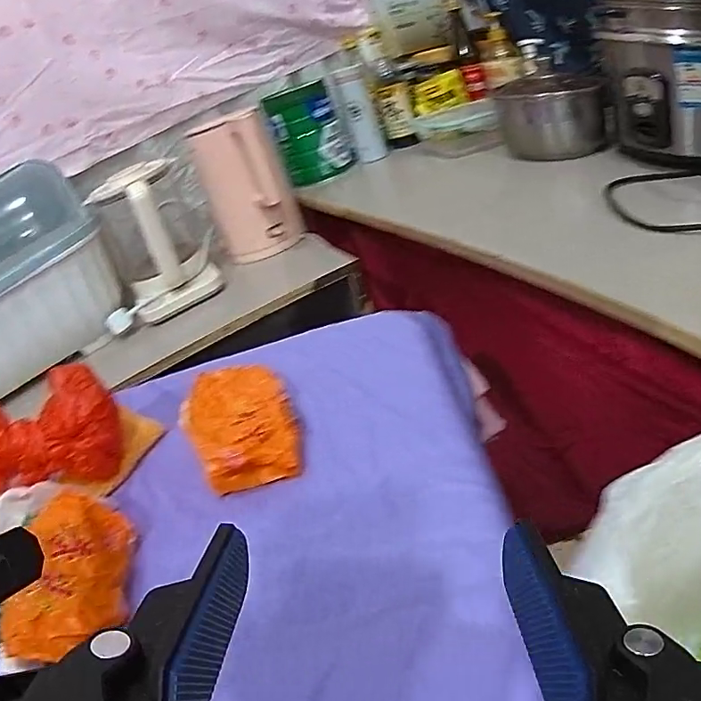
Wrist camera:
> Is the orange bag at [240, 421] more than 1 inch in width? True or false?
true
